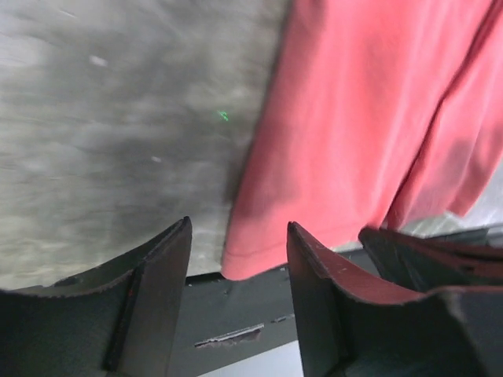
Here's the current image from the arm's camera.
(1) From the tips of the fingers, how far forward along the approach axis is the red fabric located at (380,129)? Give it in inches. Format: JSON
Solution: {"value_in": 2.5}
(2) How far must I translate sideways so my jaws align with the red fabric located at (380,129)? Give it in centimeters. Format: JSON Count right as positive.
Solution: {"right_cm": 8.2}
